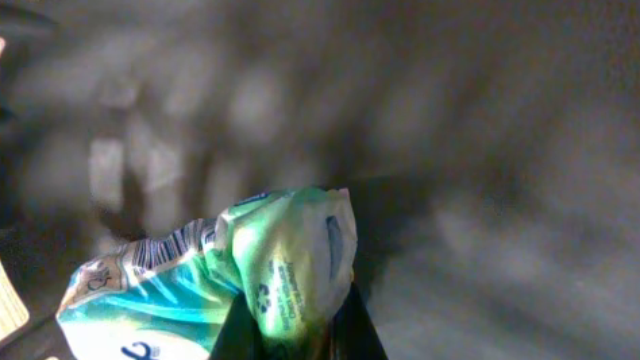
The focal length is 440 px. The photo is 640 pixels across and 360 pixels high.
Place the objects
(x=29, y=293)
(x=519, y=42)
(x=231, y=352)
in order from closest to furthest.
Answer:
(x=231, y=352) → (x=519, y=42) → (x=29, y=293)

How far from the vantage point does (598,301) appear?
3.85 inches

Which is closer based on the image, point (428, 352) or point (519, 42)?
point (519, 42)

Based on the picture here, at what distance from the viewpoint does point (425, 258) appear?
102 mm

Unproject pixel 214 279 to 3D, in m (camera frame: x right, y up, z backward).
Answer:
(-0.022, -0.021, -0.092)

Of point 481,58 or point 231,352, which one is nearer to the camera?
point 231,352

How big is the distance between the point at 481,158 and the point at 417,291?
3.4 centimetres

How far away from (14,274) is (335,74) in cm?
9.2

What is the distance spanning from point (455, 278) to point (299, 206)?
0.144 ft

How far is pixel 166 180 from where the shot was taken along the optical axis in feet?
0.356

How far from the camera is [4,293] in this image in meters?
0.104

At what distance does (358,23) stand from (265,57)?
0.86 inches

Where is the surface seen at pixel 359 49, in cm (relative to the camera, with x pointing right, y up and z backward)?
(0.9, 2.8, -9.4)

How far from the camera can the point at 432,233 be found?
101 millimetres

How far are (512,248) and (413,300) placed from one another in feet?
0.082

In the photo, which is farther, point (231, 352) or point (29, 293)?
point (29, 293)

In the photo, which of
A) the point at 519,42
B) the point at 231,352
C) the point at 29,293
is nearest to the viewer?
the point at 231,352

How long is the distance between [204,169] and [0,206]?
0.053 m

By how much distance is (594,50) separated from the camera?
0.085 metres

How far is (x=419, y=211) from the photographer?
3.94 inches

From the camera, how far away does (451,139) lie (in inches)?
3.74

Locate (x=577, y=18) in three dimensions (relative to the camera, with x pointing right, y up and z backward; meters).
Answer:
(0.050, 0.031, -0.084)

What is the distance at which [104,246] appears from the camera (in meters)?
0.116
